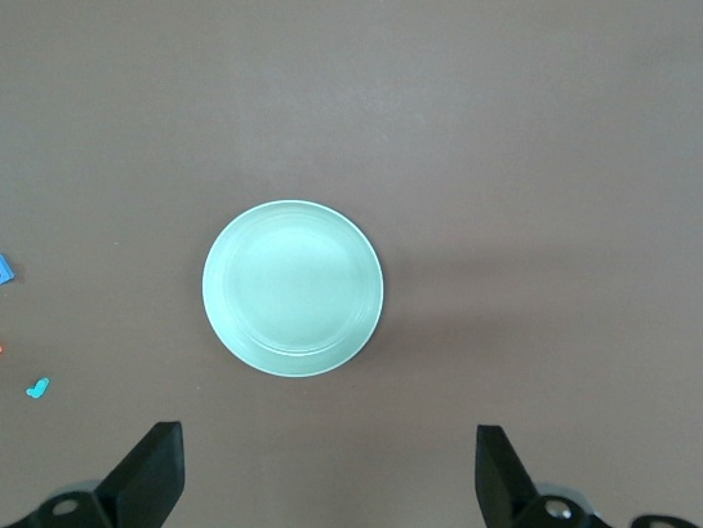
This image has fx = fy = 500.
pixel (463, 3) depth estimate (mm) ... 509
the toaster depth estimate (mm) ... Not in frame
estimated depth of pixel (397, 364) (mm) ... 581
